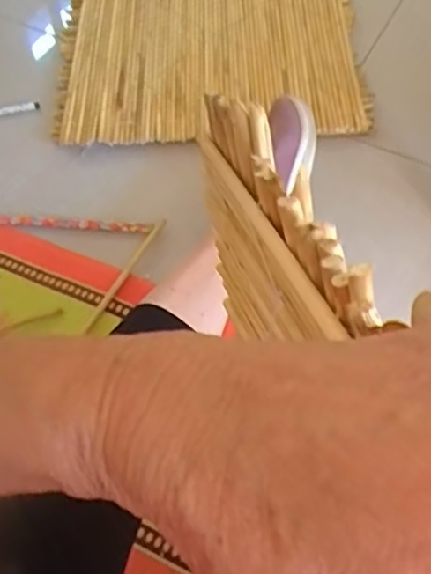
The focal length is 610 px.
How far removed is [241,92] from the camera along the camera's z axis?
35.50 inches

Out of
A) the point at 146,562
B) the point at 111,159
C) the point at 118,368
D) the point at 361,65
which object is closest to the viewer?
the point at 118,368

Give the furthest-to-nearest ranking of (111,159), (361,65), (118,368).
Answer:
1. (361,65)
2. (111,159)
3. (118,368)

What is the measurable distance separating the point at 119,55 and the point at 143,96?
9.6 cm

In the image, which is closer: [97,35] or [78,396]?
[78,396]

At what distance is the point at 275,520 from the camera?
12.3 cm

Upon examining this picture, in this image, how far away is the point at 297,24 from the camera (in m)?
0.987

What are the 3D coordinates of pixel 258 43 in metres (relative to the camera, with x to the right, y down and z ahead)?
(0.070, -0.393, 0.959)

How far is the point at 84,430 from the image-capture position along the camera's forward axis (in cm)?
14.9

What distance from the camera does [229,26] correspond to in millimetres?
986

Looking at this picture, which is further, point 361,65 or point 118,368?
point 361,65

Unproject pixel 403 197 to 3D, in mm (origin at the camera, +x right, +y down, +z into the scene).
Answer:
(259, -124, 837)

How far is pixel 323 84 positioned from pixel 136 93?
287 millimetres

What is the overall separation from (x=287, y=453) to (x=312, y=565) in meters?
0.021

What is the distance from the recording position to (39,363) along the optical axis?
0.156 meters

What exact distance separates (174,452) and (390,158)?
31.32 inches

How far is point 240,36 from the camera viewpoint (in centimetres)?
96.8

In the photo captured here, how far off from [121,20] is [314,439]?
0.995 m

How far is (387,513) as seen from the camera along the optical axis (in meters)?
0.110

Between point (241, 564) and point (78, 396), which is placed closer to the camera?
point (241, 564)

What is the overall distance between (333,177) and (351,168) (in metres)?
0.035

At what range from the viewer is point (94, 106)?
0.872 m

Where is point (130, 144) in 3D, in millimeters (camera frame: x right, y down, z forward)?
(-121, -202, 850)
